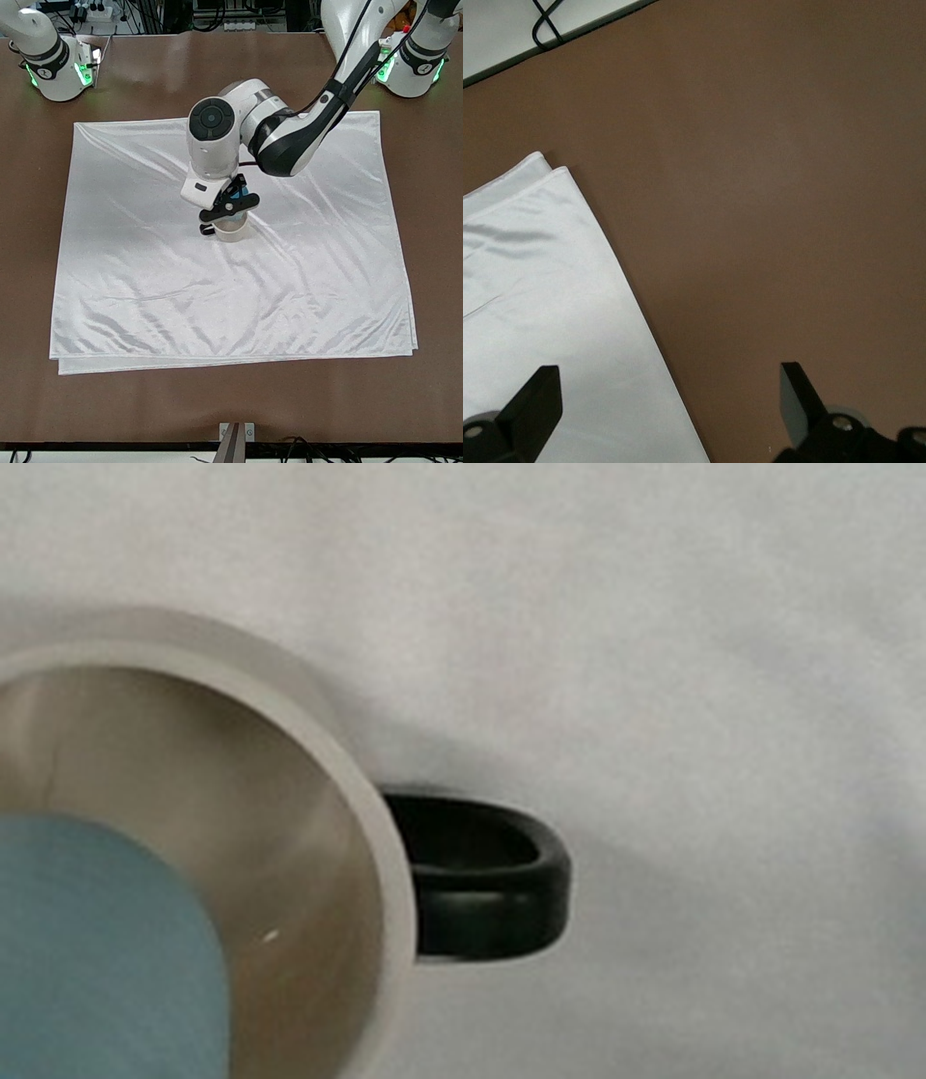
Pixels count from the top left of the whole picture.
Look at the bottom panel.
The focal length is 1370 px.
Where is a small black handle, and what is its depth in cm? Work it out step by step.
Pixel: (483, 879)
Edge pixels: (414, 877), (572, 877)
Apparent span = 572 - 414 = 158 px
Physical span ≈ 3.2 cm
Depth = focal length * physical span / apparent span = 1370 * 3.2 / 158 = 27.7 cm
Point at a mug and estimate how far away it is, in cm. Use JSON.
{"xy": [315, 844], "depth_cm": 29.0}
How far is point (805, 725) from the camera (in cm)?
29.3
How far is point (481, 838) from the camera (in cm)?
27.0
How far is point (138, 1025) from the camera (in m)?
0.152
